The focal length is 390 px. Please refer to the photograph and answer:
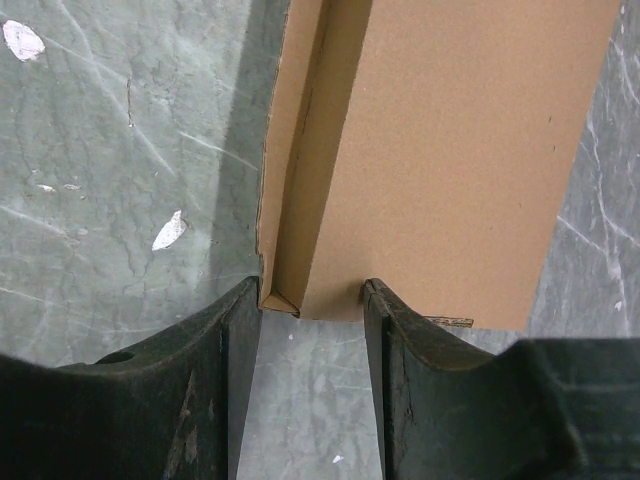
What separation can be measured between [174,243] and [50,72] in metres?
0.066

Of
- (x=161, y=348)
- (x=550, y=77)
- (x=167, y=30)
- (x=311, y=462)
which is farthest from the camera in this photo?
(x=311, y=462)

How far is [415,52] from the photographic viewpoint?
5.48 inches

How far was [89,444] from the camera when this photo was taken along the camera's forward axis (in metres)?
0.049

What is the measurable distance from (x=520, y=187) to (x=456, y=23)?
7.7 centimetres

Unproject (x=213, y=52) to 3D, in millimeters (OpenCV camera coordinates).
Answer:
(-41, -66, 139)

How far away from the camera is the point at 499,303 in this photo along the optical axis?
188 millimetres

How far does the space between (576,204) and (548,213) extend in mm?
83

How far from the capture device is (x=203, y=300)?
15.5 cm

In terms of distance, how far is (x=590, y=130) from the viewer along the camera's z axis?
244 mm

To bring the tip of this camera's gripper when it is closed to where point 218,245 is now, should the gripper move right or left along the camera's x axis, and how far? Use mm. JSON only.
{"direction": "left", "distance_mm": 39}

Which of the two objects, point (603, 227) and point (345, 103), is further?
point (603, 227)

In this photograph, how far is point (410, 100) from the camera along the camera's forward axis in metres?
0.142

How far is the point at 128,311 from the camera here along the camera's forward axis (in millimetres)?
144

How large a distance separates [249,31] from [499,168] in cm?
11.6

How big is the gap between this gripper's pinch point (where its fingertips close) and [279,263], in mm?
17

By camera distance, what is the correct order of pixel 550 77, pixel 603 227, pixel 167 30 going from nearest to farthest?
pixel 167 30, pixel 550 77, pixel 603 227

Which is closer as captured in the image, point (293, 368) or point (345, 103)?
point (345, 103)

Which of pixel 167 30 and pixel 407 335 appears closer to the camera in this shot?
pixel 407 335

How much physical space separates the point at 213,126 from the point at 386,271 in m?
0.085

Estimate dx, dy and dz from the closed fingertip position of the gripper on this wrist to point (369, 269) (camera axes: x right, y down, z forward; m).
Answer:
(0.019, -0.005, 0.000)

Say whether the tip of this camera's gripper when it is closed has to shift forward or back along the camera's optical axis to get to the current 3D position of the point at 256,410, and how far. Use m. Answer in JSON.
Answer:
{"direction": "forward", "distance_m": 0.027}

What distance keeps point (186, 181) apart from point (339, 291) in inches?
2.72

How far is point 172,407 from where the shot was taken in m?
0.066

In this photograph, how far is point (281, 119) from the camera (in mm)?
141

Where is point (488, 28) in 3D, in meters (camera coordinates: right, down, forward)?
(0.063, -0.081, 0.152)

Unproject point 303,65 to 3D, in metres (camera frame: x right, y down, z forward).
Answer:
(-0.009, -0.062, 0.142)
